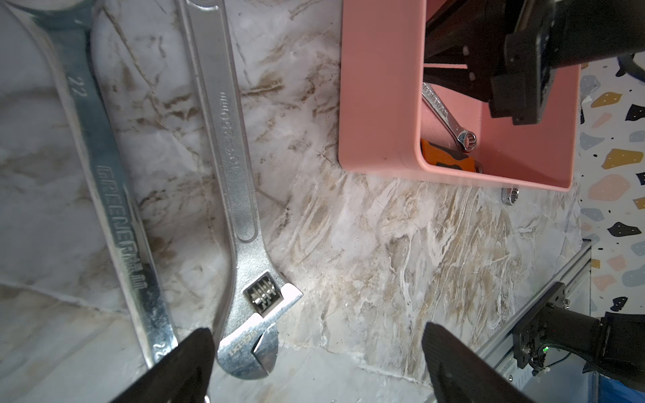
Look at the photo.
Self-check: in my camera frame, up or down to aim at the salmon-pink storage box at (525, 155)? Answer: Up
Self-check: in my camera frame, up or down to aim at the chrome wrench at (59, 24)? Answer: Up
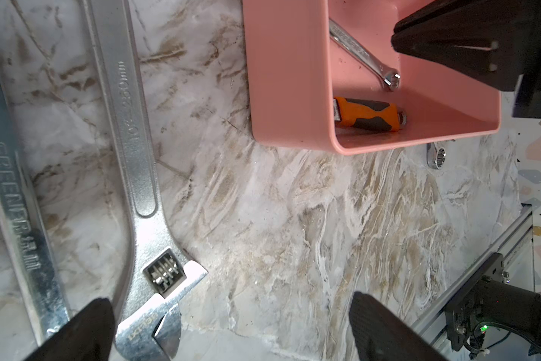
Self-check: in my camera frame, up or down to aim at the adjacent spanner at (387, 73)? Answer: Up
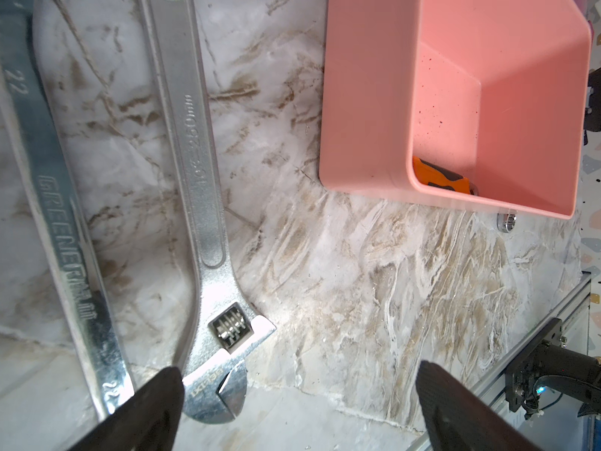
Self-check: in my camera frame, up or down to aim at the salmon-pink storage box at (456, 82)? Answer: Up
